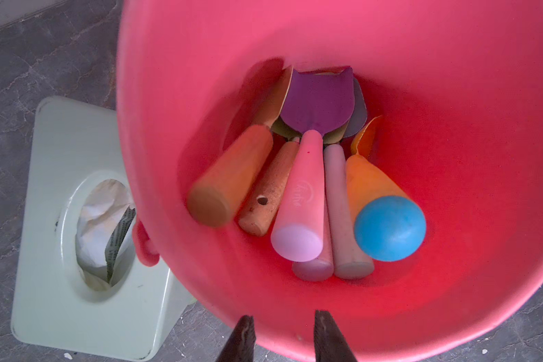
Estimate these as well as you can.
my fingertips and the sage-green tissue box at pixel 62,233, less than 380 mm apart?
A) No B) Yes
Answer:
B) Yes
my fingertips and the purple blade at pixel 318,103, less than 60 mm apart?
A) No B) Yes
Answer:
A) No
